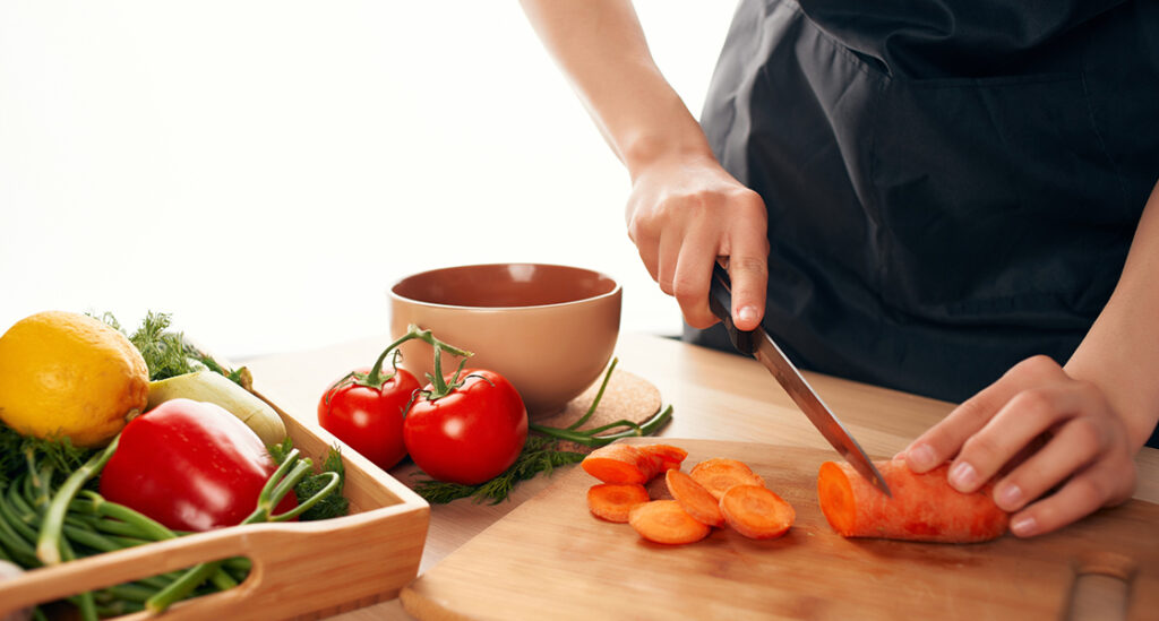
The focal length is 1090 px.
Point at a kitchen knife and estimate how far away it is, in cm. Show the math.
Position in the image: (789, 379)
Edges: (711, 286), (889, 494)
Apparent size = sqrt((889 - 711)^2 + (494 - 286)^2) = 274 px
True size ≈ 16.6 cm
Distance = focal length * true size / apparent size = 1090 * 16.6 / 274 = 66.0 cm
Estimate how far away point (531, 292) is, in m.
0.852
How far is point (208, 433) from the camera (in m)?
0.566
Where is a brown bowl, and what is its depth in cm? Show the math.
Position in the image: (514, 326)
Edges: (391, 307), (616, 337)
Apparent size = sqrt((616 - 391)^2 + (337 - 307)^2) = 227 px
True size ≈ 15.6 cm
Distance = focal length * true size / apparent size = 1090 * 15.6 / 227 = 74.9 cm
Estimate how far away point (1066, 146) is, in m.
0.796
